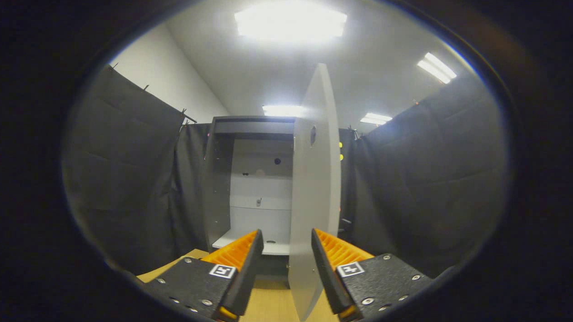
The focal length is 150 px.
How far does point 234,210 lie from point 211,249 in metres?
0.318

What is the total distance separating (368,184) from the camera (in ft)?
3.868

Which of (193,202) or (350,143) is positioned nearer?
(193,202)

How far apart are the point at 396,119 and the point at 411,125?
0.187m

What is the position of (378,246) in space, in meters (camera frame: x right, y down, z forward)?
(0.709, 0.746, 0.791)

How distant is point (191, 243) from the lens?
784mm

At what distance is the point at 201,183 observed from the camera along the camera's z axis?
1.013 meters

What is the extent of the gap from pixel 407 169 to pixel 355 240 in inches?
31.82

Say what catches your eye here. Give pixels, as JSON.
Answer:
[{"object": "bench", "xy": [267, 307]}, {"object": "open door", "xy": [315, 189]}]

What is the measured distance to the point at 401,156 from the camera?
2.804 feet

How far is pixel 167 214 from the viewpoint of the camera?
0.793 metres

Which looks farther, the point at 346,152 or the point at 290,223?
the point at 346,152

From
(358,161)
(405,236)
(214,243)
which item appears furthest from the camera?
(358,161)

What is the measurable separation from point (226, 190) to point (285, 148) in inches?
16.52

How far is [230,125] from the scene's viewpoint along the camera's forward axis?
22.56 inches

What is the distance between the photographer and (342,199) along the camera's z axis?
126.6cm

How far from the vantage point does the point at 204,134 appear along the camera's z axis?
3.932 ft

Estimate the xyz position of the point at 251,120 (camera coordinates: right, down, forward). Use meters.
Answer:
(-0.142, -0.193, 0.580)
